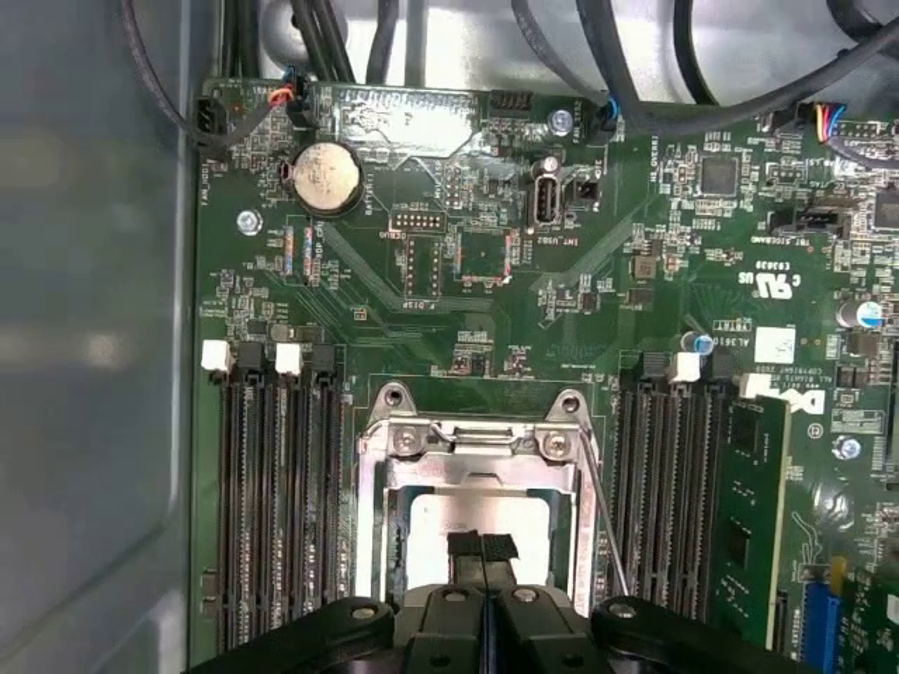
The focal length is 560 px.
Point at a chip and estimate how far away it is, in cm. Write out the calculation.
Location: (719, 172)
Endpoints: (717, 196), (720, 158)
Size in pixels = sqrt((720 - 717)^2 + (196 - 158)^2) = 38 px
True size: about 1.2 cm
Depth = focal length * true size / size in pixels = 560 * 1.2 / 38 = 17.7 cm
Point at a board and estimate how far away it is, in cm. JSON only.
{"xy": [436, 288], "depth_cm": 17.6}
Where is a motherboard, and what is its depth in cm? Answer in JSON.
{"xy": [464, 291], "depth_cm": 17.7}
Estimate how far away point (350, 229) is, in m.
0.17
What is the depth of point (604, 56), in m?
0.13
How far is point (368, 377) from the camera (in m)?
0.18
